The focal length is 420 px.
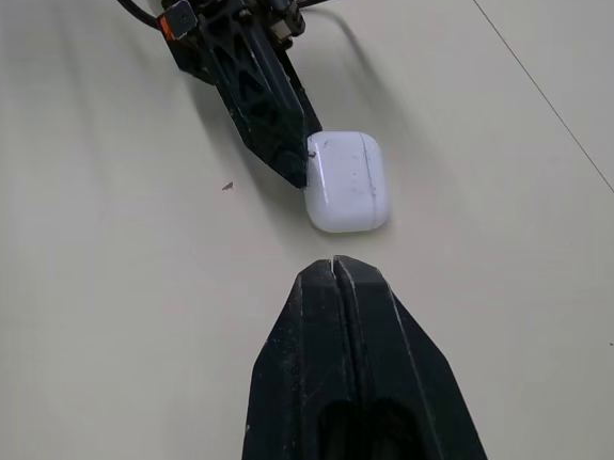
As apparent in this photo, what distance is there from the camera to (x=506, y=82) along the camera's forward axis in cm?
26.5

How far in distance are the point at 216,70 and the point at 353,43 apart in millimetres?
118

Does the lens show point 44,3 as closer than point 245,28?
No

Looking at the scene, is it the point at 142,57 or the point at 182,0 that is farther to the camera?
the point at 142,57

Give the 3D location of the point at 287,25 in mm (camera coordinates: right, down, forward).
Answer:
(-9, -92, 186)

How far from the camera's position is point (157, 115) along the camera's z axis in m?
0.22

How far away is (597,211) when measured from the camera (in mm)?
231

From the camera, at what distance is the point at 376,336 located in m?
0.07

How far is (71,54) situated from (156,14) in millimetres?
67

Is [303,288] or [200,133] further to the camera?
[200,133]

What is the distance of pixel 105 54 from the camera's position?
0.759ft

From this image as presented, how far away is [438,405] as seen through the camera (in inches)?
2.35

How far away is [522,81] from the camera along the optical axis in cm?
26.7

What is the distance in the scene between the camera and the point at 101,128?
21.2cm

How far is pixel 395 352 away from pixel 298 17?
0.17 metres

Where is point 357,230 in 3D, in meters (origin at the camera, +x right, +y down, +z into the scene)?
(0.023, 0.000, 0.198)

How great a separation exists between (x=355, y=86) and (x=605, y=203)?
0.511 ft

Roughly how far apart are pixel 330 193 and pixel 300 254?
0.103ft

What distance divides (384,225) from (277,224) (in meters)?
0.05

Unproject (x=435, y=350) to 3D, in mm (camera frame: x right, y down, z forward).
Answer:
(21, 19, 67)

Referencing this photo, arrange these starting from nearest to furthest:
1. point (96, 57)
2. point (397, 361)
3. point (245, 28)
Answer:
point (397, 361) → point (245, 28) → point (96, 57)

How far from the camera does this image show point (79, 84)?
222mm

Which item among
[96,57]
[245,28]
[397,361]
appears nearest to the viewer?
[397,361]
